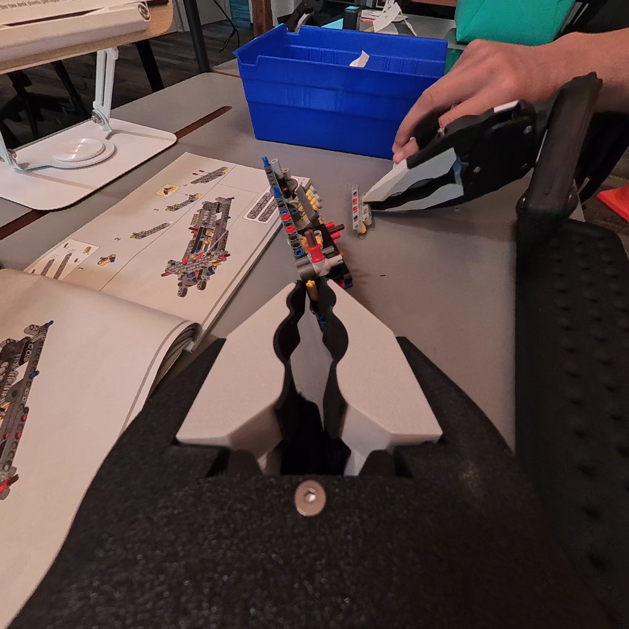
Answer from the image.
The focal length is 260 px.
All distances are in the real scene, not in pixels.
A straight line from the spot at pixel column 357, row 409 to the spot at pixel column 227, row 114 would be 58.5 cm long.
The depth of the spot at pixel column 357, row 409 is 7.0 cm.
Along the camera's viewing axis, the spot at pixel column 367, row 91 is 33.7 cm out.
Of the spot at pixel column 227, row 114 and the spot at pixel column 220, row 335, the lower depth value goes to the spot at pixel column 220, row 335.
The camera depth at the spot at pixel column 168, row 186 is 33.7 cm.
